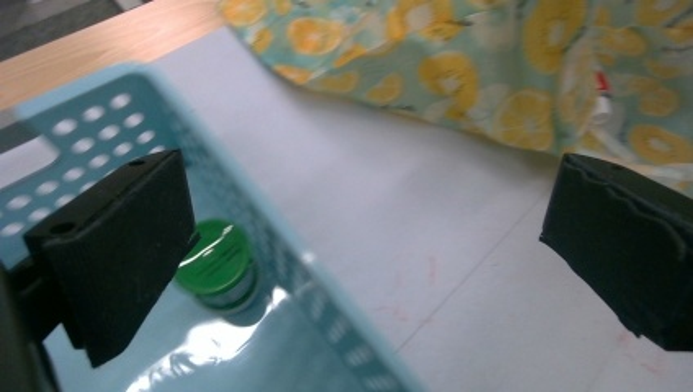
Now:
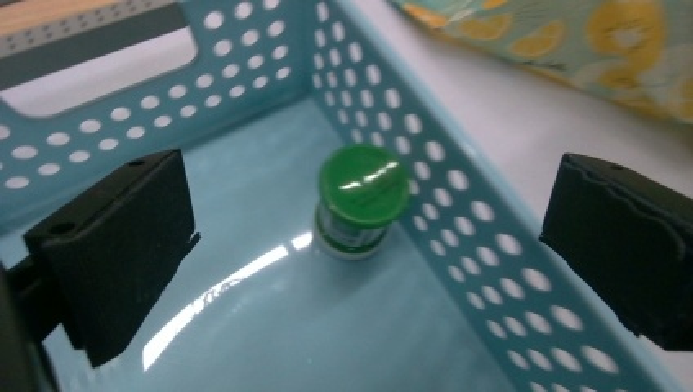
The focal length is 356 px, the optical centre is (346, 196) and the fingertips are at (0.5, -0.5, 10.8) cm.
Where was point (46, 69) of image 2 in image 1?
out of view
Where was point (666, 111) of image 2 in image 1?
[494, 139]
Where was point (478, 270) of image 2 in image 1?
[322, 309]
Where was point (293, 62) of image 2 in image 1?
[164, 142]
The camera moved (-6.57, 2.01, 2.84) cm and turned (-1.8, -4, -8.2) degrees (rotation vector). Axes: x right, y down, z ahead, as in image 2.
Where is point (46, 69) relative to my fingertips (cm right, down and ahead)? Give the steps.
Same point in image 1: out of view, so can't triangulate
Depth by eye ~ 15.0 cm
Right of the camera ~ -12.8 cm
Down from the camera ~ -5.4 cm
Offset = (right, down, depth) - fingertips = (-12.8, -5.4, 15.0) - (0.5, -0.5, 10.8) = (-13.3, -4.9, 4.2) cm
If I closed now, would that point be between the fingertips? no
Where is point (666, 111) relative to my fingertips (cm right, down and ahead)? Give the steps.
Same point in image 1: (494, 139)
Lens distortion: small
Without the rotation = (494, 139) rotated by (1.8, 4, 8.2) degrees = (533, 150)
Parallax in x = 533 - 666 = -133 px
Pixels from centre = 533 - 346 = 187 px
Depth = (focal length * move right - pixels from centre * move ahead) / parallax = (356 * (-6.57) - 187 * 2.84) / (-133) = (-2338.92 - 531.08) / (-133) = -2870 / (-133) = 21.6 cm
Right of the camera ~ 19.6 cm
Down from the camera ~ -5.2 cm
Offset = (right, down, depth) - fingertips = (19.6, -5.2, 21.6) - (0.5, -0.5, 10.8) = (19.1, -4.7, 10.8) cm
If I closed now, would that point be between the fingertips? no
